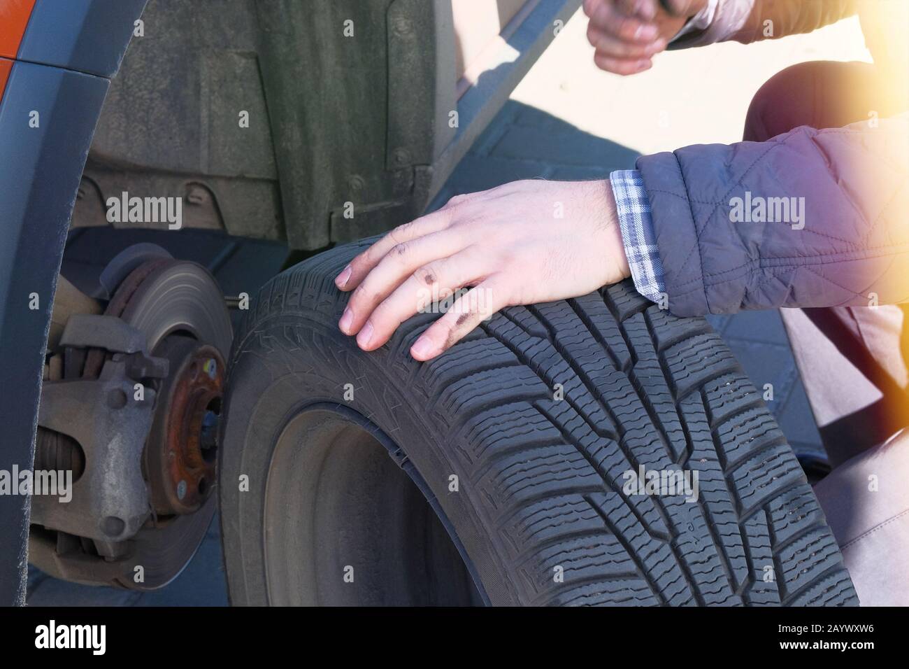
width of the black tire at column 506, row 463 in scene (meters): 0.182
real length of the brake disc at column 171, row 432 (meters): 0.282
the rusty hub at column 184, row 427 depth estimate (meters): 1.215
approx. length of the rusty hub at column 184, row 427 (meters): 0.149
